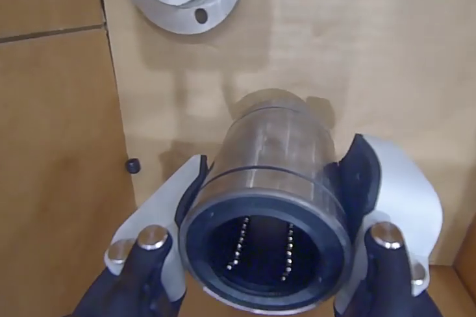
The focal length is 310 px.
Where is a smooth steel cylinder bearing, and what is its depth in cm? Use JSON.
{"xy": [234, 238], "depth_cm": 10.9}
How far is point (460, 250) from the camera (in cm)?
20.0
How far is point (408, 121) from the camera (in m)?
0.164
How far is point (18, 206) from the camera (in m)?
0.112
